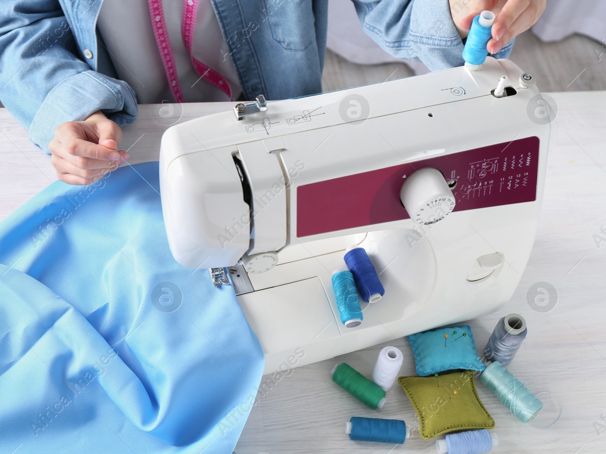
Can u tell how long the green thread spool located at (358,386) is
Answer in inches. around 2.3 inches
Quick check: width of the spool of thread located at (377,430)? Answer in inches. around 0.8 inches
Tell me how wide the stitch selector dial is. Answer in inches. around 1.8 inches
